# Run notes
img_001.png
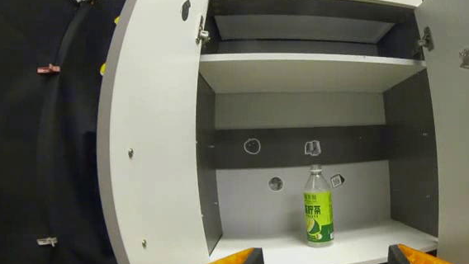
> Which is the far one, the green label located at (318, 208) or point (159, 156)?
I think the green label located at (318, 208).
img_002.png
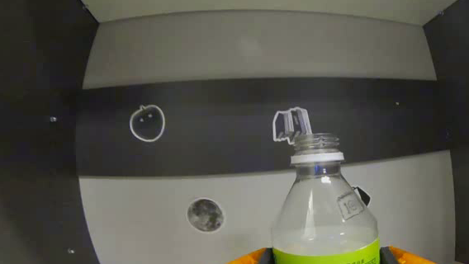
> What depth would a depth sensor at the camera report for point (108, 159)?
About 29.8cm.
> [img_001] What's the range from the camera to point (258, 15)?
It's roughly 59.9cm from the lens.
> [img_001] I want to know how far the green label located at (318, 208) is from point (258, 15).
53.9cm
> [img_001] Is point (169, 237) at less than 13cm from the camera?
No.
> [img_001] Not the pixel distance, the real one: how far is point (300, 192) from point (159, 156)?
Somewhere around 50.2cm.
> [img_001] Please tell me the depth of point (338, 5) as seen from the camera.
50.1cm, roughly.
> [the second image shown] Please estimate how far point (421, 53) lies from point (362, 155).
About 20.7cm apart.
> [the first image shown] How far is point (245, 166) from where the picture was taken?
Estimated at 72.4cm.
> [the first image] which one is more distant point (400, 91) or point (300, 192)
Point (300, 192) is the farther one.
